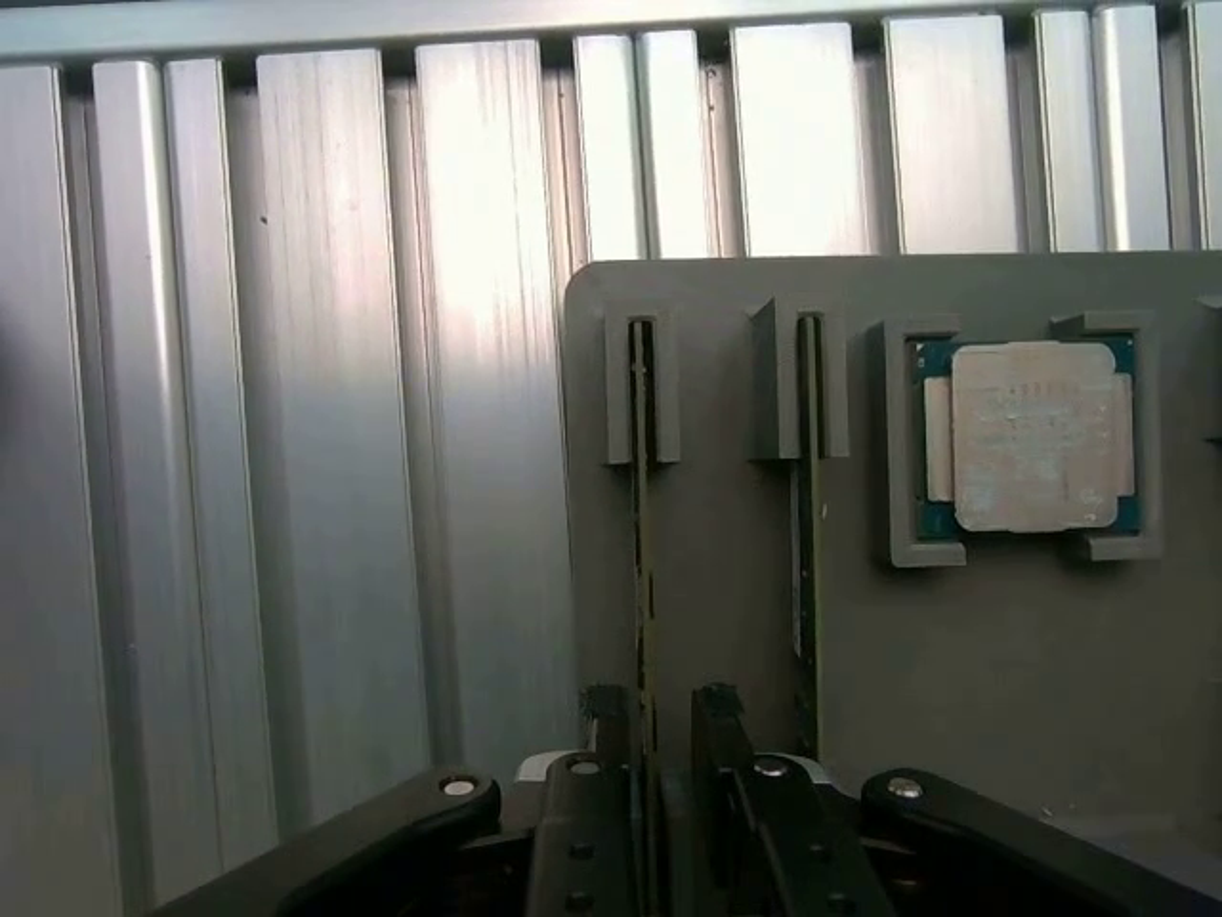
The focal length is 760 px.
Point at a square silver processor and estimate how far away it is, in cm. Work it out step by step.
Location: (1033, 457)
Opposite edges: (927, 437), (1131, 437)
Size in pixels = 1131 - 927 = 204 px
Actual size ~ 4.8 cm
Distance = focal length * actual size / size in pixels = 760 * 4.8 / 204 = 17.9 cm
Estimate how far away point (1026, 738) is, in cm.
18.4
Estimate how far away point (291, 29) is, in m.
0.187
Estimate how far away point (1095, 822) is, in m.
0.184
